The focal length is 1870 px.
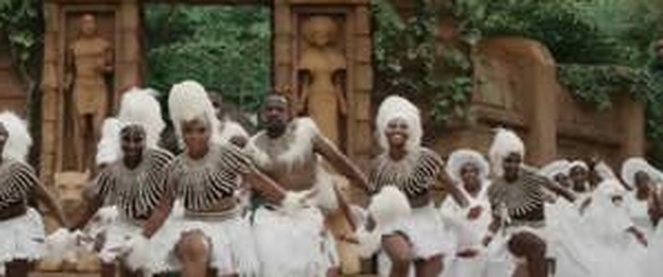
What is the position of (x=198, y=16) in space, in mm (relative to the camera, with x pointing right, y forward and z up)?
(-2853, 39965, 2620)

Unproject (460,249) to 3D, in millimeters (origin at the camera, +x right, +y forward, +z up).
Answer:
(1136, 16651, -983)

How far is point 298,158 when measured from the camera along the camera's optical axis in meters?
13.0

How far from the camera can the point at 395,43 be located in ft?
77.0

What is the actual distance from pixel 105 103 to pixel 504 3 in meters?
15.8

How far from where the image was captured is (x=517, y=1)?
3679 centimetres

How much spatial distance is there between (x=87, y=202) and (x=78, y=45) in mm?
9263

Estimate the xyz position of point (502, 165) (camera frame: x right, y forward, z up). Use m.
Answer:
(1.45, 15.98, -0.23)

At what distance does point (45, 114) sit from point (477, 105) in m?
8.27

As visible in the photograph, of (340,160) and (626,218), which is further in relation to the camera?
(626,218)

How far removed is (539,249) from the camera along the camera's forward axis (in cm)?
1543

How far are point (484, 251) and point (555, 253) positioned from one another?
2611mm

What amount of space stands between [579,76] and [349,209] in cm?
1979

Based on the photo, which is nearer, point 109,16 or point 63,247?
point 63,247

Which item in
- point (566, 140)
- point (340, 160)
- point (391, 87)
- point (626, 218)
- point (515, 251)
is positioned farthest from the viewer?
point (566, 140)

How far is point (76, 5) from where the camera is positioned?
2205cm

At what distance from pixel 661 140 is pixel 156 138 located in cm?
2344

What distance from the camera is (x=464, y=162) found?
17679 millimetres

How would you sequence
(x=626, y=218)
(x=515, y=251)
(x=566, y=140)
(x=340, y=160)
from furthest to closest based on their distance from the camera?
(x=566, y=140) > (x=626, y=218) > (x=515, y=251) > (x=340, y=160)

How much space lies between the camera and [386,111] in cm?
1488

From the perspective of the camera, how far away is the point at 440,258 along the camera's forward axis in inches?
567

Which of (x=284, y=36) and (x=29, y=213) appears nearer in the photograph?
(x=29, y=213)

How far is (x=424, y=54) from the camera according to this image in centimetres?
2367
